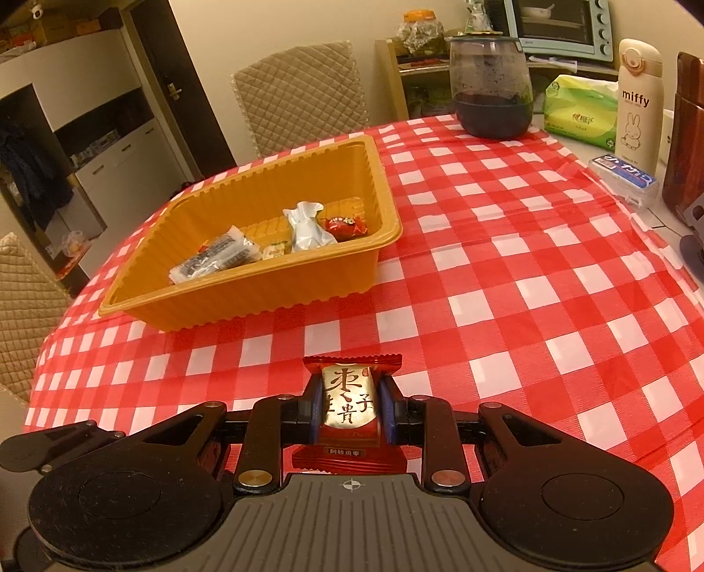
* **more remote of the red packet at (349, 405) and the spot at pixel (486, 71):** The spot at pixel (486, 71).
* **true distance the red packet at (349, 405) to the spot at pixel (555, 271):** 8 in.
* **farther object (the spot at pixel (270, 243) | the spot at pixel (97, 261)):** The spot at pixel (97, 261).
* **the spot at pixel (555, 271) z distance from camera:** 9 in.
